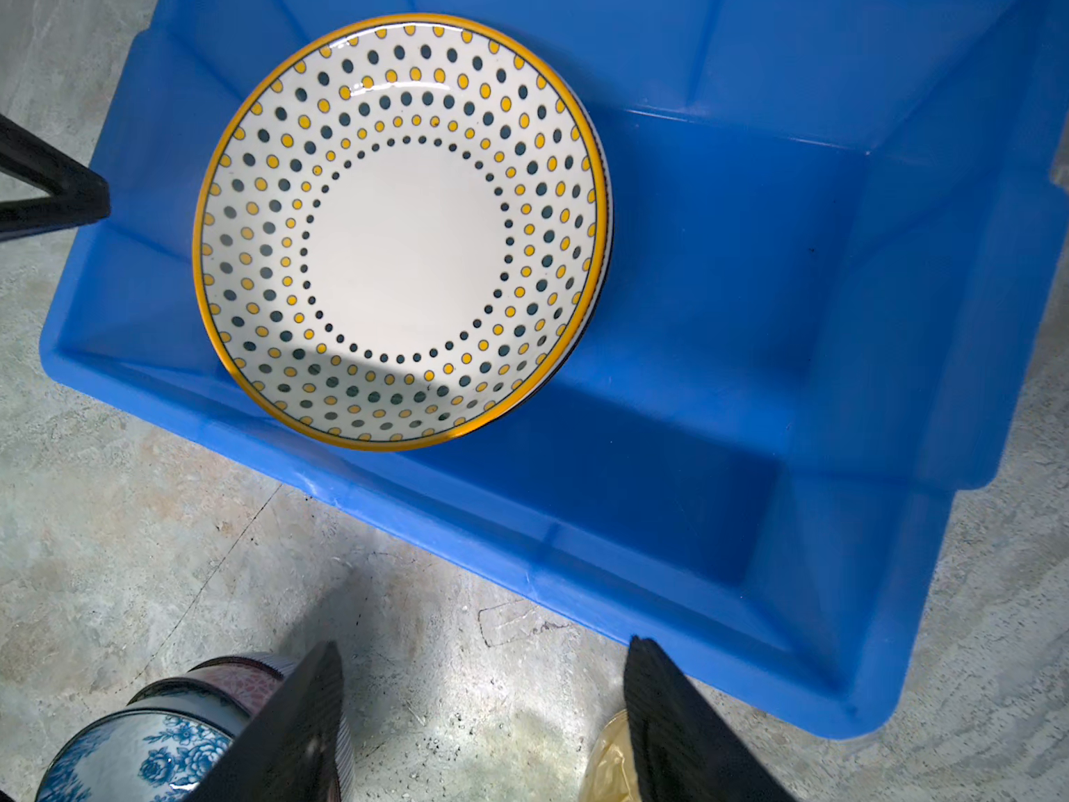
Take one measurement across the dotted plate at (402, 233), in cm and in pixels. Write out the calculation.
Actual size: about 20.6 cm
Edges: (193, 233), (610, 233)
Size in pixels = 610 - 193 = 417 px
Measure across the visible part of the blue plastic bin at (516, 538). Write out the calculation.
Actual size: about 37.3 cm
Edges: (108, 114), (1023, 380)
Size in pixels = sqrt((1023 - 108)^2 + (380 - 114)^2) = 953 px
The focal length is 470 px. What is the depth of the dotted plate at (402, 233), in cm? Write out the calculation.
Distance from the camera = focal length * actual size / size in pixels = 470 * 20.6 / 417 = 23.2 cm
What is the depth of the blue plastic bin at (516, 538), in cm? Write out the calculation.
Distance from the camera = focal length * actual size / size in pixels = 470 * 37.3 / 953 = 18.4 cm
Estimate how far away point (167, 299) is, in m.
0.267
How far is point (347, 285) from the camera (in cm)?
25.4
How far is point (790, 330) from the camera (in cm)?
23.3
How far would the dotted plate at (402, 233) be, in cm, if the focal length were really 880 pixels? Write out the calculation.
Distance from the camera = focal length * actual size / size in pixels = 880 * 20.6 / 417 = 43.5 cm
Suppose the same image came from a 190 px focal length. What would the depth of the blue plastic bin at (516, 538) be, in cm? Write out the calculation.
Distance from the camera = focal length * actual size / size in pixels = 190 * 37.3 / 953 = 7.4 cm
